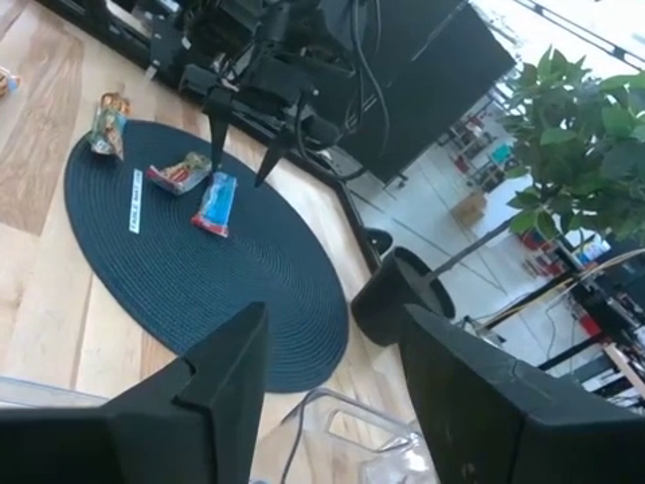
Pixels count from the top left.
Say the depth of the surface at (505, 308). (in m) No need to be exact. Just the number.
3.60

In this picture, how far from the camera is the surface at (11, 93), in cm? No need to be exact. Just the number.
40

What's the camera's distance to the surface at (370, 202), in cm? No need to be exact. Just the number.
419

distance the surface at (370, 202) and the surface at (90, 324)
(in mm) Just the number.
3956

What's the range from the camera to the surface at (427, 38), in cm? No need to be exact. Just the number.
372

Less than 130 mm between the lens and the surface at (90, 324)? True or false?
False.

